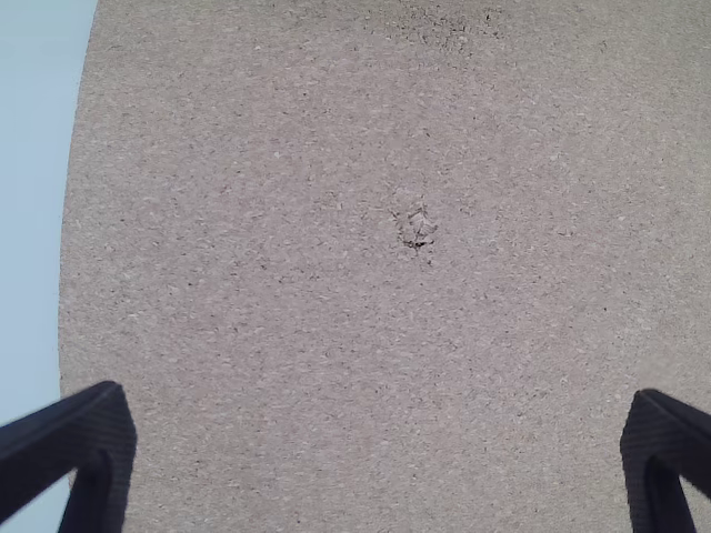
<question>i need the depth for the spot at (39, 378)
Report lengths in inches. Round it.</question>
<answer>I'd estimate 7 in.</answer>
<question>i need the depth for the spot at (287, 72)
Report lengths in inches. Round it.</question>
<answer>I'd estimate 8 in.</answer>
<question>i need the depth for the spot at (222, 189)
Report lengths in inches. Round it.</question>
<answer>I'd estimate 7 in.</answer>
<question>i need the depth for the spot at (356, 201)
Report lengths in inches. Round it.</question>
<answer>I'd estimate 8 in.</answer>
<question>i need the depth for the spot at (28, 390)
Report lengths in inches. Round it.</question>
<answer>I'd estimate 7 in.</answer>
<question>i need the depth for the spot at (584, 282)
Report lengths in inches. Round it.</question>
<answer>I'd estimate 8 in.</answer>
